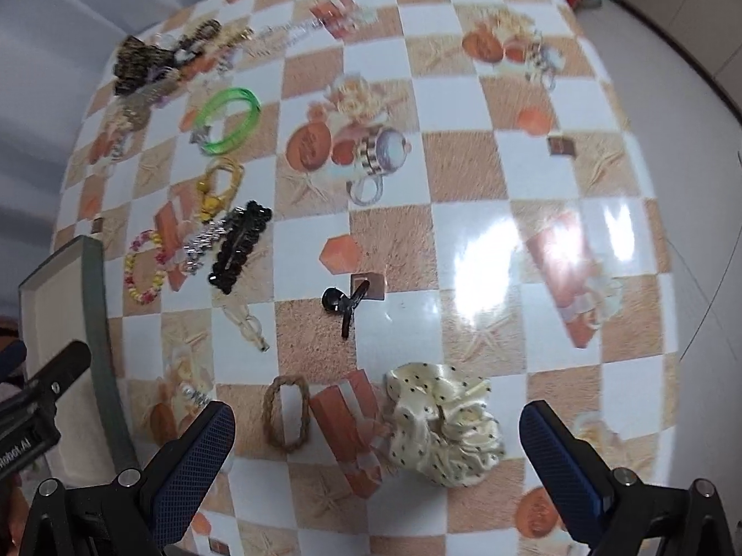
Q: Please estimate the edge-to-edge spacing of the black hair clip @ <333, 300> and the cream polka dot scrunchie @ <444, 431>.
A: Approximately 4.5 cm
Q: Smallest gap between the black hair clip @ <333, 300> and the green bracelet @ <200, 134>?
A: Approximately 17.6 cm
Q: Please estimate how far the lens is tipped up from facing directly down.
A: Approximately 13°
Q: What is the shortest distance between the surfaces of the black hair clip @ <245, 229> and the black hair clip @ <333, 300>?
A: Approximately 7.4 cm
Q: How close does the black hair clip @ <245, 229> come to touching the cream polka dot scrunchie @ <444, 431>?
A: Approximately 14.8 cm
